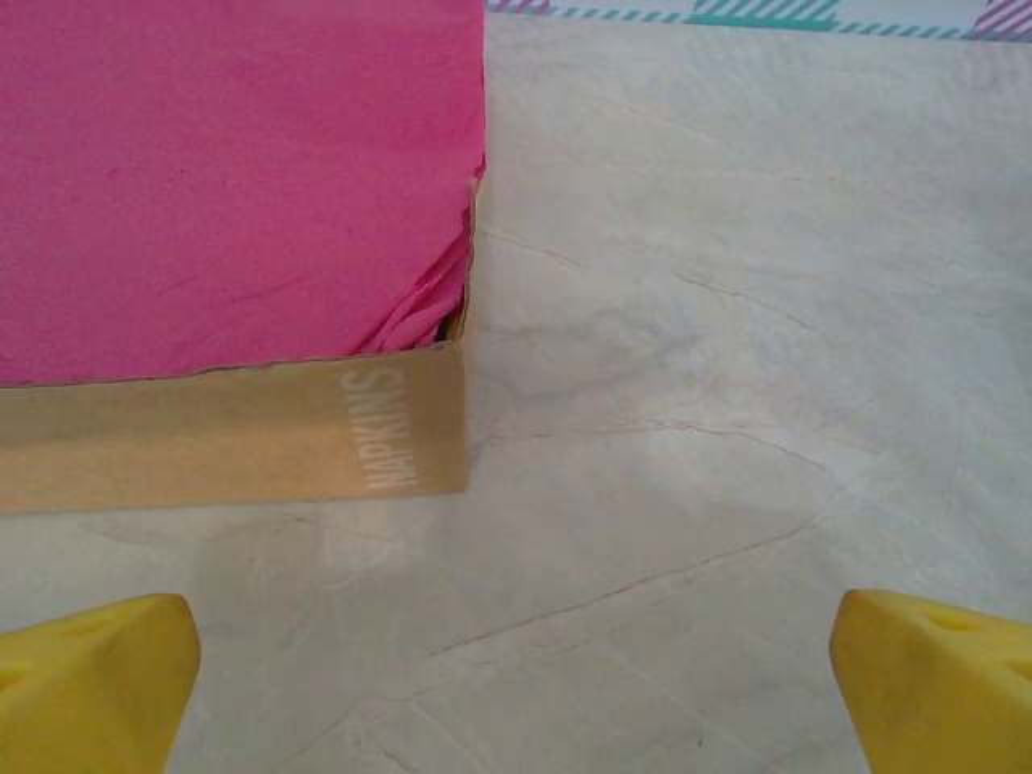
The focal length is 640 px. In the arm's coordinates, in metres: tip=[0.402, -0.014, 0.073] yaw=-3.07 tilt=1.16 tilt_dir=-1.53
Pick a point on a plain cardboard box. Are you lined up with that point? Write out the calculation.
Plain cardboard box: at (242, 436)
Spot straight below the gripper: (494, 719)
Gap right in the image ≈ -0.055 m
Gap up in the image ≈ 0.045 m
Image right, in the arm's axes = (cos(yaw), sin(yaw)) = (cos(-3.07), sin(-3.07)) = (-0.997, -0.072)
Image up, in the arm's axes = (-sin(yaw), cos(yaw)) = (0.072, -0.997)
Move = gap right × image right + gap up × image up = -0.055 × (-0.997, -0.072) + 0.045 × (0.072, -0.997) = (0.058, -0.041) m
New position = tip + move = (0.402, -0.014) + (0.058, -0.041) = (0.460, -0.055) m
Length of the move = √(0.058² + (-0.041)²) = 0.071 m
Lined up (within 0.02 m)? 0.071 ≥ 0.02, so no
